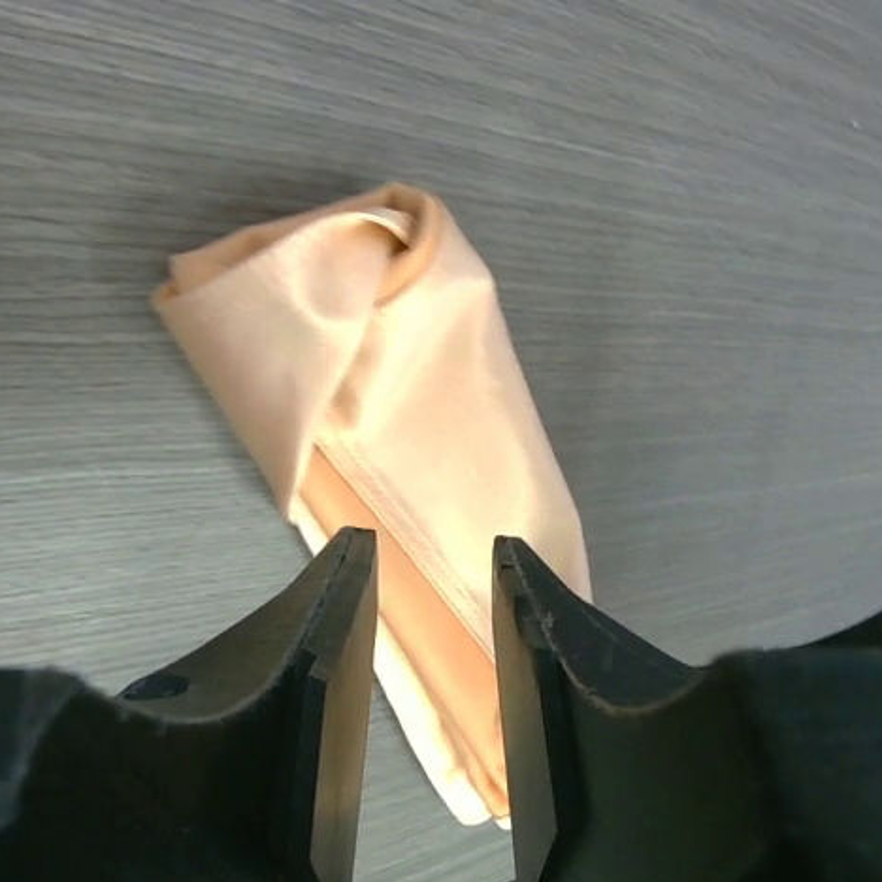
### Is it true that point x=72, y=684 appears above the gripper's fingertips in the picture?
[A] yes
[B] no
B

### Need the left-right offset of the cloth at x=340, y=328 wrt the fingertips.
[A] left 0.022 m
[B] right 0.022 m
A

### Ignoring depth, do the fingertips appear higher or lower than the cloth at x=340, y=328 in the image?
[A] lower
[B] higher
A

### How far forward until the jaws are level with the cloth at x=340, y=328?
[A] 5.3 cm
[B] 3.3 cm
A

